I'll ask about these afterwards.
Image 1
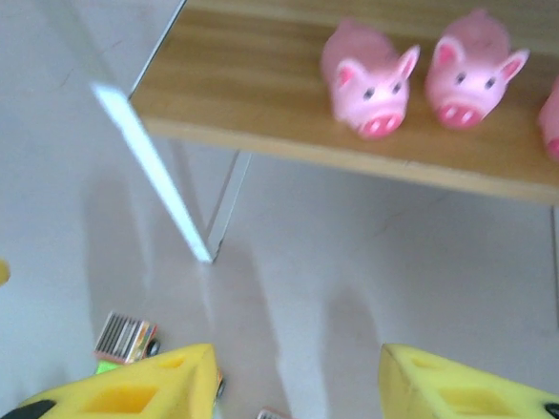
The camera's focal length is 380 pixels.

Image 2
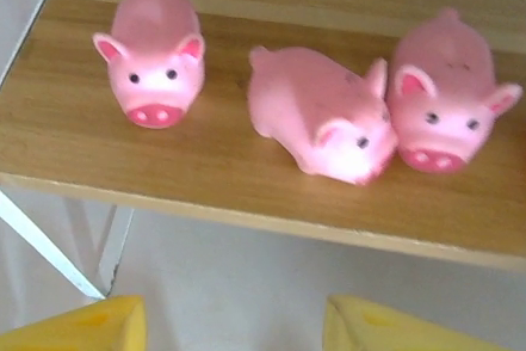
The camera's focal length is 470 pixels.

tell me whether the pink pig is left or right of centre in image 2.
left
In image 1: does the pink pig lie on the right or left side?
right
